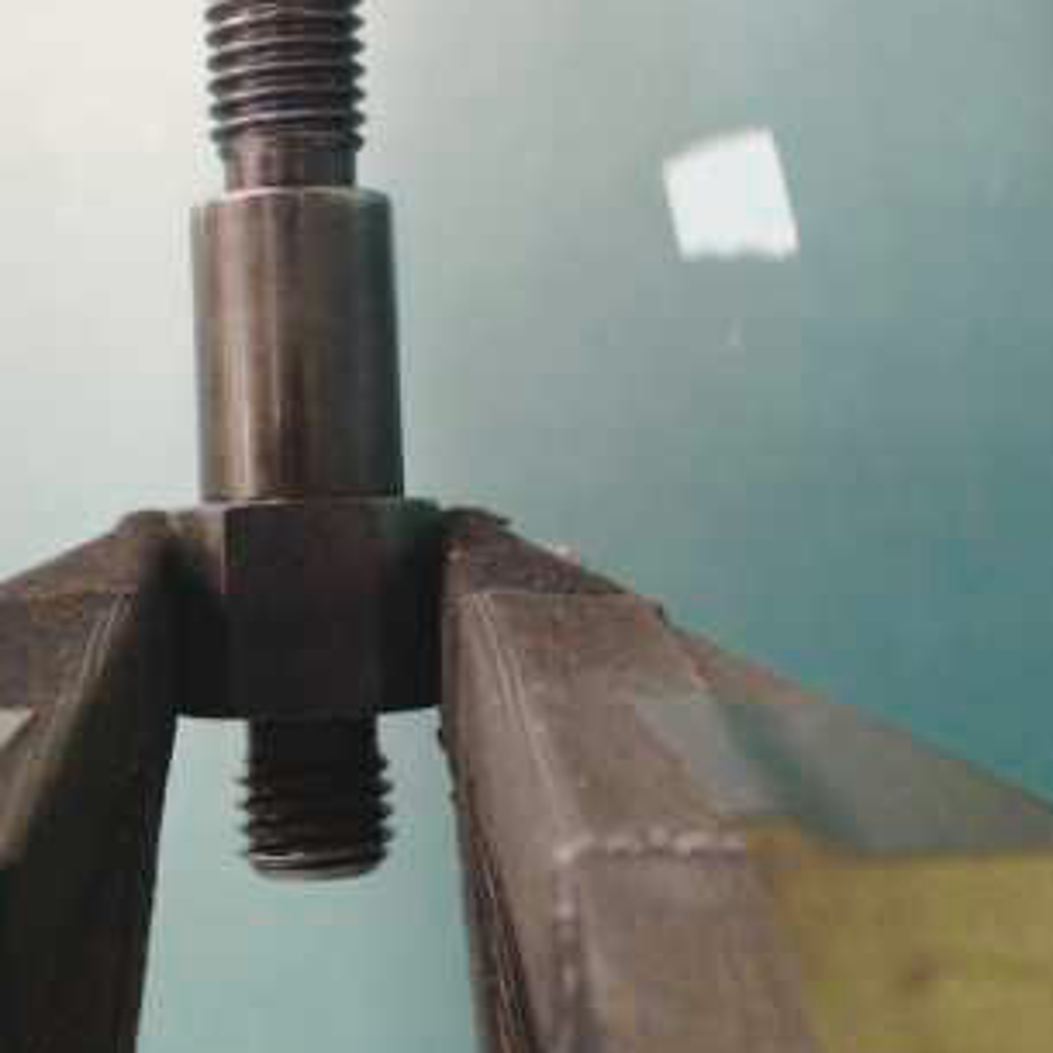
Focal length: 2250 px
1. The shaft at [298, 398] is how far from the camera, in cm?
15.6 centimetres
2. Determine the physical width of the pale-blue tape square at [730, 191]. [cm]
1.2 centimetres
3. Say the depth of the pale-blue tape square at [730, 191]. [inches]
9.0 inches
